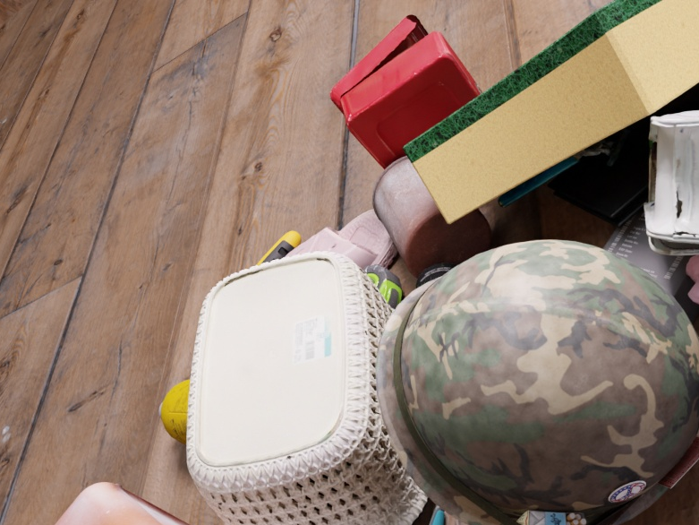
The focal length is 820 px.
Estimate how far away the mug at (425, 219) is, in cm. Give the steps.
Edges: (399, 158), (459, 263)
Real size ≈ 11.8 cm
Size in the image = √((459 - 399)² + (263 - 158)²) = 121 px
Depth = focal length · real size / size in the image = 820 · 11.8 / 121 = 80.0 cm
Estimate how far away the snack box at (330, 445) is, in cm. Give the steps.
Edges: (347, 365), (347, 509)
Real size ≈ 13.4 cm
Size in the image = 509 - 365 = 144 px
Depth = focal length · real size / size in the image = 820 · 13.4 / 144 = 76.3 cm
